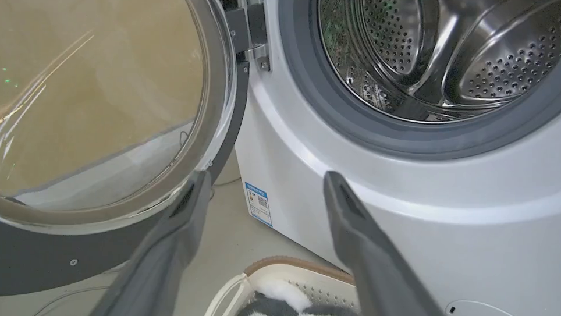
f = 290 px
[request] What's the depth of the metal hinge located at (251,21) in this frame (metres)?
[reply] 0.413 meters
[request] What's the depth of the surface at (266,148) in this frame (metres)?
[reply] 0.533 meters
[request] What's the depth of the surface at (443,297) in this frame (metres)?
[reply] 0.429 meters
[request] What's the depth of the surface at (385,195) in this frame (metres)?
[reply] 0.428 meters
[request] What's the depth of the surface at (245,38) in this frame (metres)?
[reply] 0.411 meters
